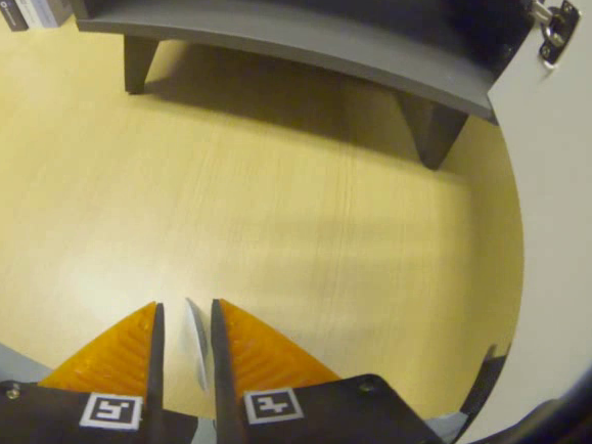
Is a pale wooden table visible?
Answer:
Yes.
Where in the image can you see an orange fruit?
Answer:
No orange fruit visible.
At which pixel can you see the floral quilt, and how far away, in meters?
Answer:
Not in this picture.
